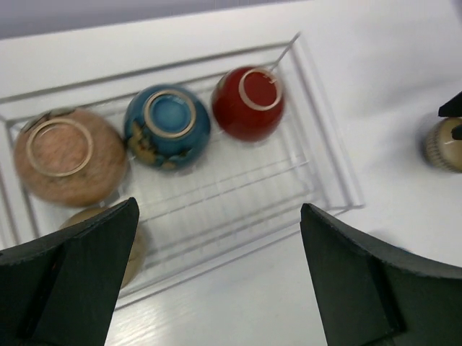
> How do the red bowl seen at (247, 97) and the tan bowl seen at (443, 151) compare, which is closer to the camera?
Going with the red bowl.
